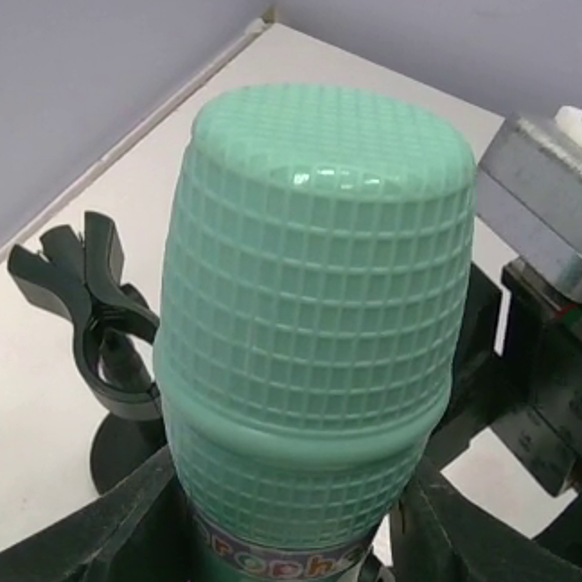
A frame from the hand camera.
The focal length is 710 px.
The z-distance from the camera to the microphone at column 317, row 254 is 3.2 inches.
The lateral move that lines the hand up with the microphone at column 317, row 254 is 0.2 inches to the right.
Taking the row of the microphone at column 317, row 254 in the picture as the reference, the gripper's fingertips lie below it.
